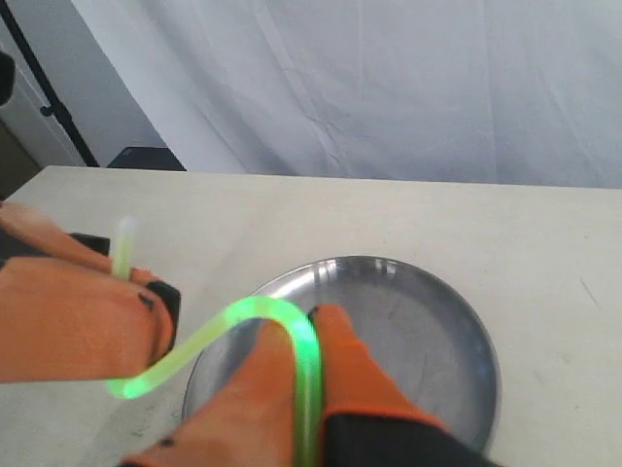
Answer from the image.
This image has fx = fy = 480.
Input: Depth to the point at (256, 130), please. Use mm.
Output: 947 millimeters
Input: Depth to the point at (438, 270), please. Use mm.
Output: 481 millimeters
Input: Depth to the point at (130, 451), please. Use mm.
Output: 423 millimeters
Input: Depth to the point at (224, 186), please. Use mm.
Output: 738 millimeters
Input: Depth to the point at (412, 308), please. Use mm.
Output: 449 millimeters
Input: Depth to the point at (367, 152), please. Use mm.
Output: 818 millimeters
